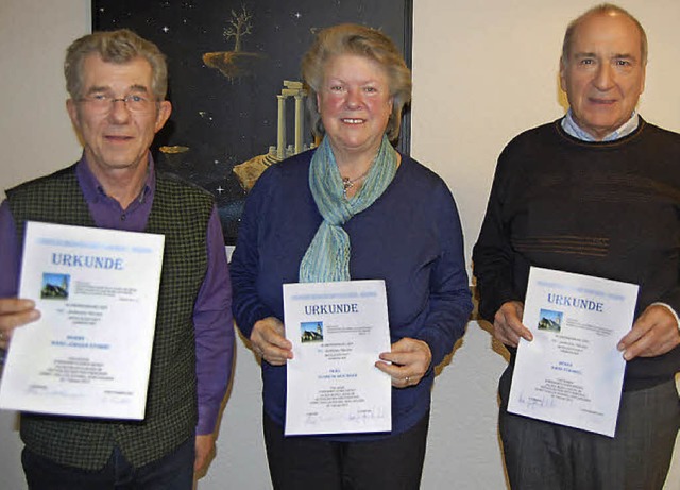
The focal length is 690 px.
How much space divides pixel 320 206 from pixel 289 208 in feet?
0.33

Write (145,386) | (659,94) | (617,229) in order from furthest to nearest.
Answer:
1. (659,94)
2. (617,229)
3. (145,386)

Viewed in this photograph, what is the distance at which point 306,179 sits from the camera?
199 cm

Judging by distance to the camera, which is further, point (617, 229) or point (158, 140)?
point (158, 140)

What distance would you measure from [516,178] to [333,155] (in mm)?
569

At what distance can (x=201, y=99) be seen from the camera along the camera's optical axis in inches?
112

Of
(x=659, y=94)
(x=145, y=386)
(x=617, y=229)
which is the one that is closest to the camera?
(x=145, y=386)

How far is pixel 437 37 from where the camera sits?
2.72 m

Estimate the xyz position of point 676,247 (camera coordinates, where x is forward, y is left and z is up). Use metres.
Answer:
(1.90, -0.93, -0.01)

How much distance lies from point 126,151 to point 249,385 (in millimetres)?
1580

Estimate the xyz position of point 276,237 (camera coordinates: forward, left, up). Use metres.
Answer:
(1.95, 0.18, 0.02)

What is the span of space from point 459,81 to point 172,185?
1.39 m

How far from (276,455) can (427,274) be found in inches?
26.3

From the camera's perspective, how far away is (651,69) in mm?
2658

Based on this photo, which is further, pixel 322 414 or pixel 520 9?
pixel 520 9

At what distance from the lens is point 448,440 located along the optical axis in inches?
116

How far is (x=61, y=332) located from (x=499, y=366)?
187 cm

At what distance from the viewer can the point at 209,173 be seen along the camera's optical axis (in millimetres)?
2859

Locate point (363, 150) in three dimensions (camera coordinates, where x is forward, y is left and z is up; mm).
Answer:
(1965, -68, 270)

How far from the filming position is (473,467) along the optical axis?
2.96 meters

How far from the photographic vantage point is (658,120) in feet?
8.82

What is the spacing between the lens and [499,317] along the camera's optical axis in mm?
2021
